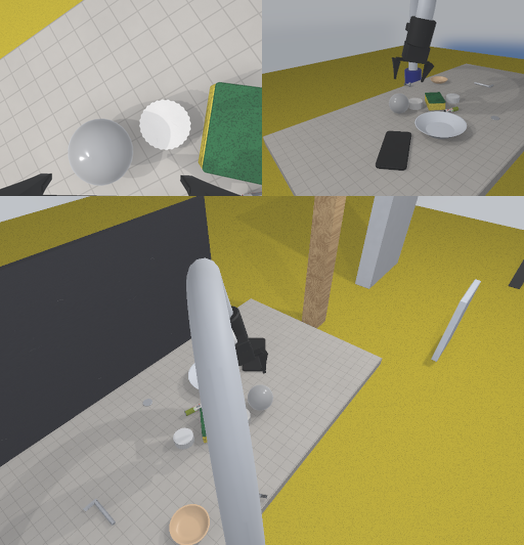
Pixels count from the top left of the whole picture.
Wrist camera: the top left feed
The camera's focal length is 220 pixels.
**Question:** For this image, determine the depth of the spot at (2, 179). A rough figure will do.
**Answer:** about 27 cm

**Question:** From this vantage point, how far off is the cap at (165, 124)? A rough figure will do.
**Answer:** about 22 cm

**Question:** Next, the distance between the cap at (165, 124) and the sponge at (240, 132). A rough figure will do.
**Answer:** about 7 cm

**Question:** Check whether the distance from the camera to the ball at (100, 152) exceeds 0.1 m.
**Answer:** yes

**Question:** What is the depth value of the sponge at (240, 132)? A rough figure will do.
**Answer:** about 20 cm

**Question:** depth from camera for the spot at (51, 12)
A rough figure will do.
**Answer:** about 120 cm

